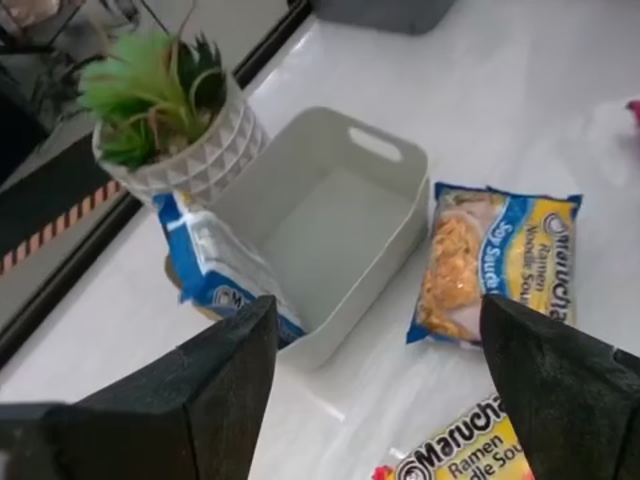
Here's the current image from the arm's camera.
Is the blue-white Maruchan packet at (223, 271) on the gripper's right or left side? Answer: left
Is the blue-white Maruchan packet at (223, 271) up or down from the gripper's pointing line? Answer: down
